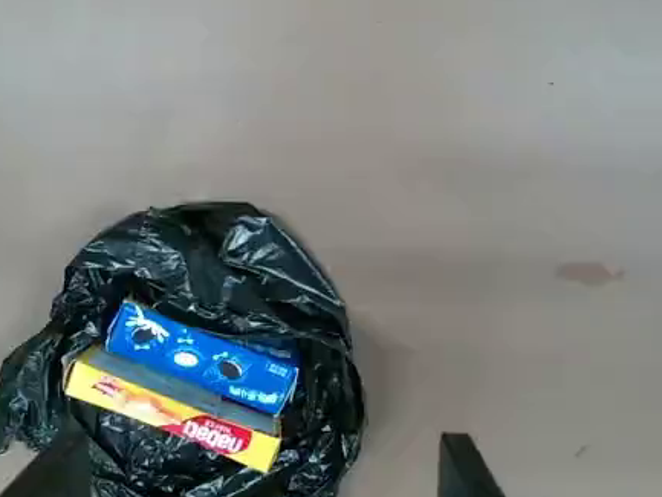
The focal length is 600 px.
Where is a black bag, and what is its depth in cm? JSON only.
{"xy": [220, 268], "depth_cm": 49.9}
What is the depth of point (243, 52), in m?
0.548
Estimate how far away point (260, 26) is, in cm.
54.3
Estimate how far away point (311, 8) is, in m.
0.539
